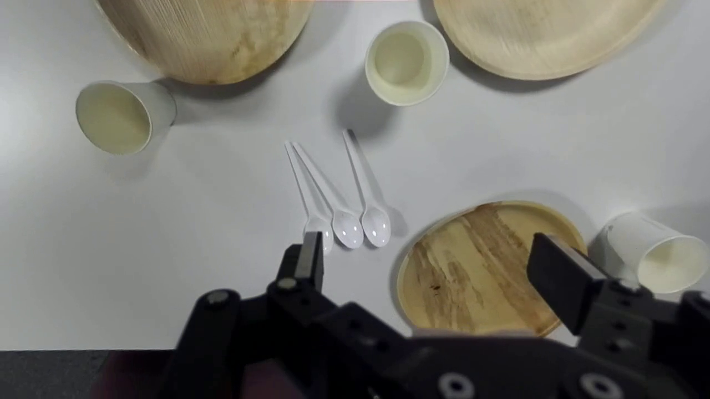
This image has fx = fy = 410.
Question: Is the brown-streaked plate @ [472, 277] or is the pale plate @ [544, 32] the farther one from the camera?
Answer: The brown-streaked plate is further.

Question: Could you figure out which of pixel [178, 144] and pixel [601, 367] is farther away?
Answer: Pixel [178, 144] lies farther out.

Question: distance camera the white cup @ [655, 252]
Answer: About 51.4 centimetres.

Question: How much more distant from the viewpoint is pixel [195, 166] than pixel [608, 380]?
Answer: Just about 43.8 centimetres.

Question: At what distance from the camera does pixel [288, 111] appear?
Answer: Close to 48.4 centimetres.

